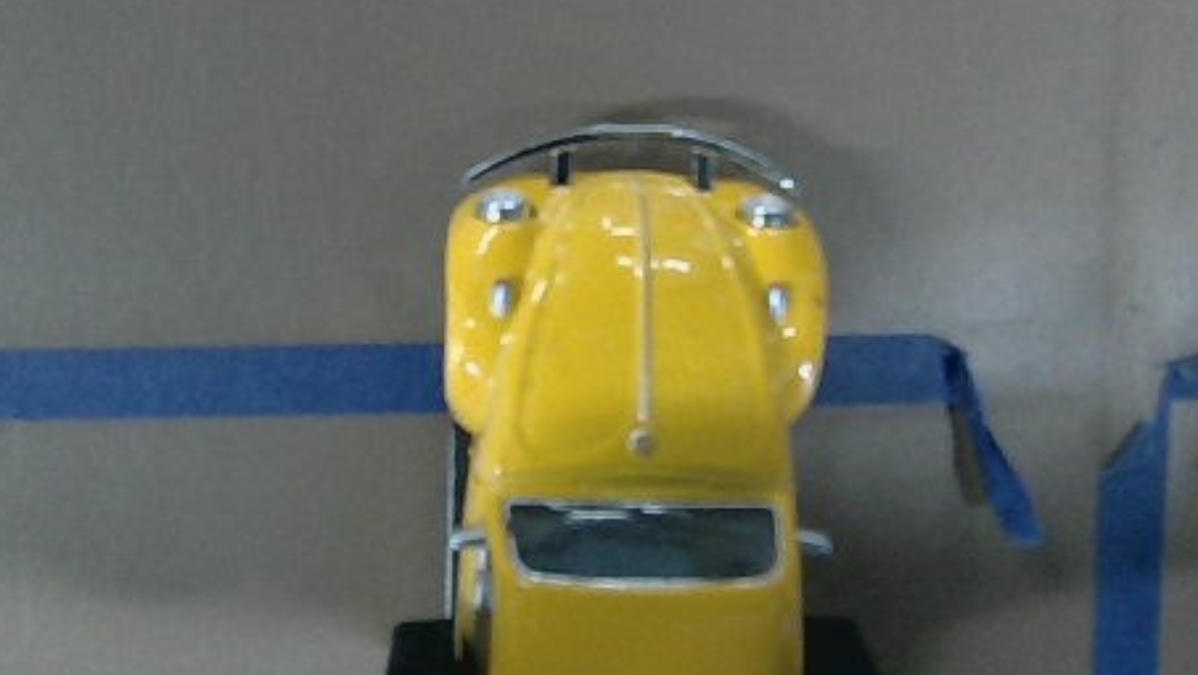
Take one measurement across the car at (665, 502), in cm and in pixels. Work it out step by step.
Real size ≈ 3.9 cm
Opposite edges: (461, 498), (796, 506)
Apparent size = √((796 − 461)² + (506 − 498)²) = 335 px
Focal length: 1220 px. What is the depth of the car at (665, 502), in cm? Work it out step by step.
Distance from the camera = focal length × real size ÷ apparent size = 1220 × 3.9 ÷ 335 = 14.2 cm
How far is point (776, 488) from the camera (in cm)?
14.1
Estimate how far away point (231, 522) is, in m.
0.177
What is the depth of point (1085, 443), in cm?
17.9
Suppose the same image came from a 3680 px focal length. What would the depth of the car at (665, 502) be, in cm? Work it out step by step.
Distance from the camera = focal length × real size ÷ apparent size = 3680 × 3.9 ÷ 335 = 42.8 cm
